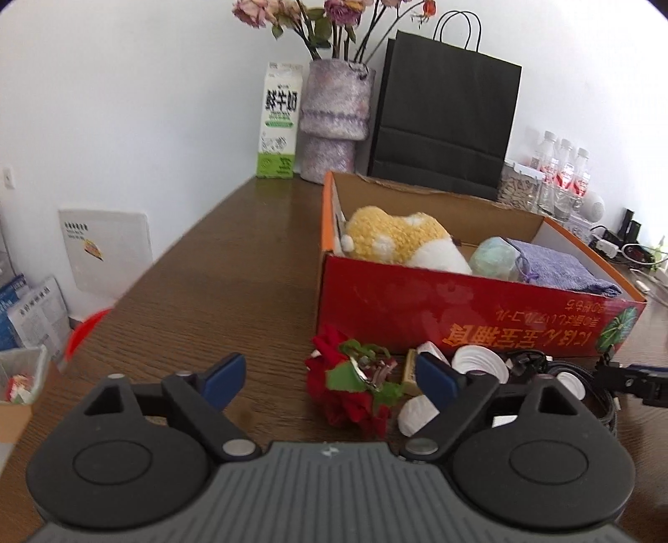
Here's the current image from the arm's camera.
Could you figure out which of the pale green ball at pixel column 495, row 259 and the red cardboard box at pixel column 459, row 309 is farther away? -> pale green ball
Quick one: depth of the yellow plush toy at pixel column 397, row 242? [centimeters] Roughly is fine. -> 27
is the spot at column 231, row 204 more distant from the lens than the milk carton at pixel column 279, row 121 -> no
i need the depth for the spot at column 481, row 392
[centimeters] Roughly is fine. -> 8
